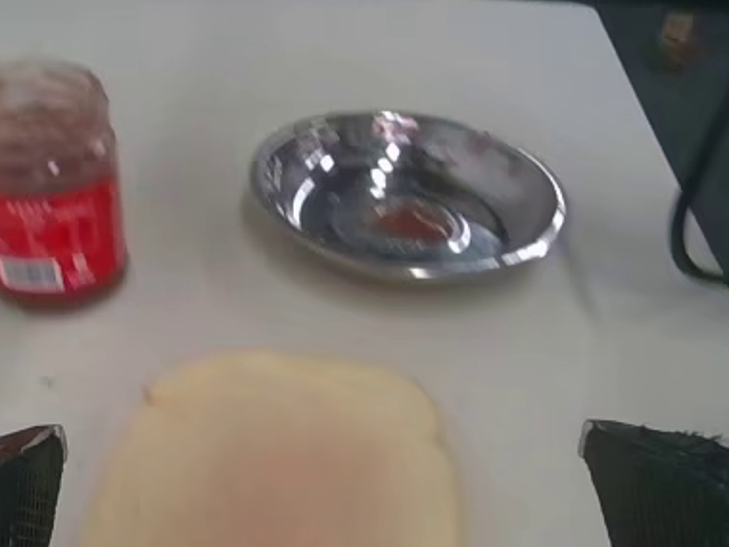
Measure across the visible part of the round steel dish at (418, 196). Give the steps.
True size ~ 13.4 cm
Endpoints: (256, 196), (563, 196)
Apparent size = 563 - 256 = 307 px
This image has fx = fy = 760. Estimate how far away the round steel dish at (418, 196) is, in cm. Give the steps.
Depth = focal length * true size / apparent size = 760 * 13.4 / 307 = 33.2 cm
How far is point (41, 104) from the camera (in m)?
0.26
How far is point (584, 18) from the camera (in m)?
0.58
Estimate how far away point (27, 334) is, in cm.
28.8
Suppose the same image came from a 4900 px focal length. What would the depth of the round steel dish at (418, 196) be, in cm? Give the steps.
Depth = focal length * true size / apparent size = 4900 * 13.4 / 307 = 213.9 cm
